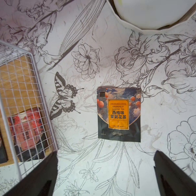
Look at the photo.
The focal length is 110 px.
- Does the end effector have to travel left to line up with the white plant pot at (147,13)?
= no
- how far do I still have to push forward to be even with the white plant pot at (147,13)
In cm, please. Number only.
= 10.7
